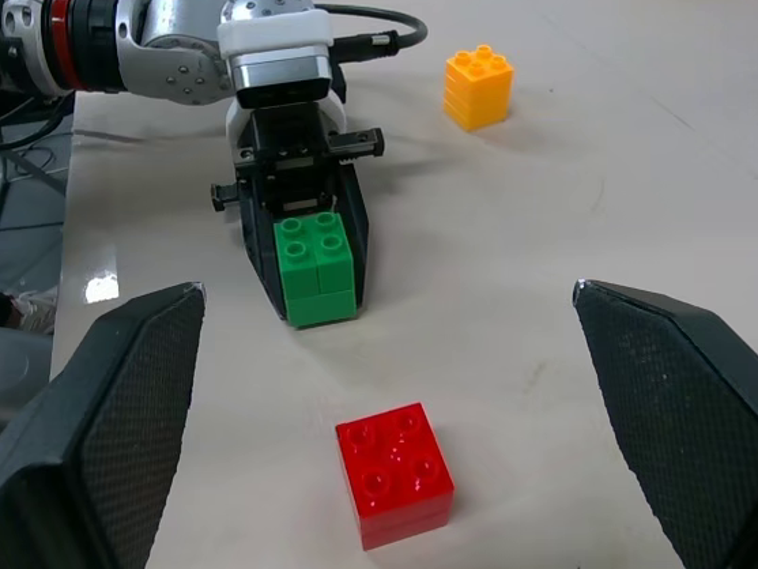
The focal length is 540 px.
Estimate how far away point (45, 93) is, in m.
0.303
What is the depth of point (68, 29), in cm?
28.5
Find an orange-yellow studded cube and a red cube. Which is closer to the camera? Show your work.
Orange-yellow studded cube: at (479, 76), depth ≈ 32.2 cm
Red cube: at (402, 488), depth ≈ 16.8 cm
Compare the depths: 16.8 < 32.2
Answer: red cube
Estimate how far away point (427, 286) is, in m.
0.261
